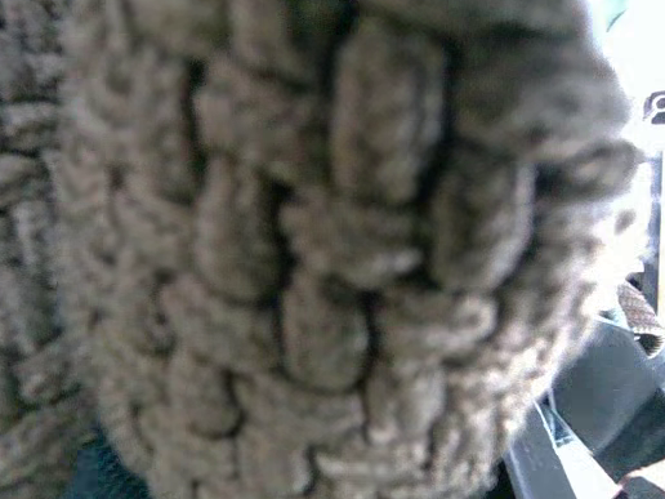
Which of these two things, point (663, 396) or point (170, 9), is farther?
point (663, 396)

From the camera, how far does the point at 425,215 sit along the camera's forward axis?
47mm

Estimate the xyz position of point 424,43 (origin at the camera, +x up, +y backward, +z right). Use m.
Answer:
(0.017, -0.042, 0.008)

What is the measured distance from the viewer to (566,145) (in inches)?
1.83

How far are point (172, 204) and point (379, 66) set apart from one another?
0.023m

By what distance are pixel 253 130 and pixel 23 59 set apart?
0.035 metres

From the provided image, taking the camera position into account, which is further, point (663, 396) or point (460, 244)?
point (663, 396)

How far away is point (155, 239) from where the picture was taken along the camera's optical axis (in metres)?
0.049

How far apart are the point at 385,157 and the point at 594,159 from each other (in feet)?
0.069

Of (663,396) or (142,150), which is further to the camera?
(663,396)

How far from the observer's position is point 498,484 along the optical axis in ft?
0.206

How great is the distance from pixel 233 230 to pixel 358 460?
0.027 m

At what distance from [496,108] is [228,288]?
2.9cm

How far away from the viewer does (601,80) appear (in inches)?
1.86

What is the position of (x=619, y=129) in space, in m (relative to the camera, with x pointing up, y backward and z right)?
(0.012, -0.049, 0.028)

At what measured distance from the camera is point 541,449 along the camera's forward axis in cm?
6.9

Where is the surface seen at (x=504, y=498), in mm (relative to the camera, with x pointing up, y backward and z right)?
(-31, -62, 22)

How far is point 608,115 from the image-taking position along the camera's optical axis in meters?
0.048

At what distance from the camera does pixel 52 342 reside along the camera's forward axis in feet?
0.203

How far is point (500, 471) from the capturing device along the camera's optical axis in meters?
0.064
